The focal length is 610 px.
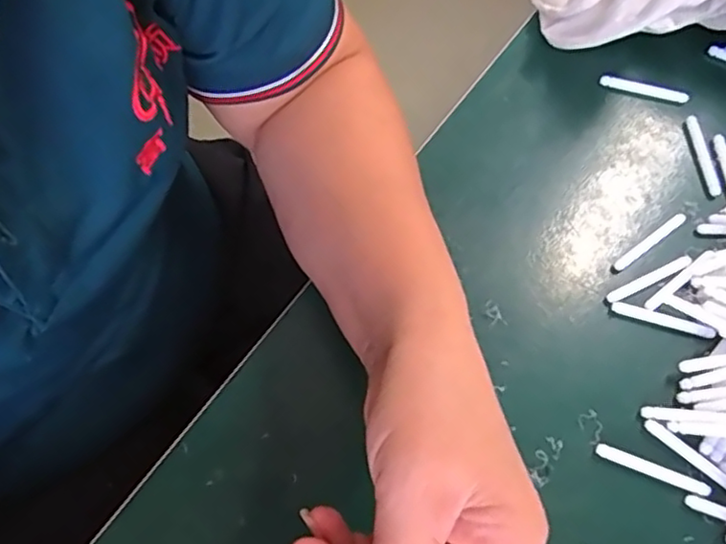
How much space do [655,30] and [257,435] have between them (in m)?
0.367

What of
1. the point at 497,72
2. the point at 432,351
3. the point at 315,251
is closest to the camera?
the point at 432,351

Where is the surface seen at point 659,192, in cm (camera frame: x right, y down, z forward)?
(18.8, -5.0, 38.4)

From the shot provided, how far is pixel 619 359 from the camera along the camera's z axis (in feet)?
1.129

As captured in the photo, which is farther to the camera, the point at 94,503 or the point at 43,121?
the point at 94,503

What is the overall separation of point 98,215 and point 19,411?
10.4 centimetres

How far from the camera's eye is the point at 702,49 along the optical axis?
43.6cm

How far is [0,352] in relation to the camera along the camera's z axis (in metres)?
0.238

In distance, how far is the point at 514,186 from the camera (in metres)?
0.383

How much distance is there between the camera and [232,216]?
1.598 feet

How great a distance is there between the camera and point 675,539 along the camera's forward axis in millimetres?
309

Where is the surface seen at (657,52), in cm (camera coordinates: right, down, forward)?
(20.9, -15.6, 43.1)

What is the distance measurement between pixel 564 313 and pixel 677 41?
0.236 meters

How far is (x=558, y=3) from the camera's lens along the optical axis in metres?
0.415

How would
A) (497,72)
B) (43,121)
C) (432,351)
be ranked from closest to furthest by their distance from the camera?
(43,121) → (432,351) → (497,72)

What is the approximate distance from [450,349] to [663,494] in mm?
168

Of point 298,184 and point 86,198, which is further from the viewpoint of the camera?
point 298,184

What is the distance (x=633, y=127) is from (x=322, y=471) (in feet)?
0.972

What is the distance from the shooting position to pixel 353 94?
0.334 meters

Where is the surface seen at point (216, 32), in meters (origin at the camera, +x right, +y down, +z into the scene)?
(-0.066, -0.108, 0.274)

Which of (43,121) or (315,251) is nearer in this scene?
(43,121)

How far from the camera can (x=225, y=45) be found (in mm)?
281

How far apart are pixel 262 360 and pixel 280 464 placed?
55 mm
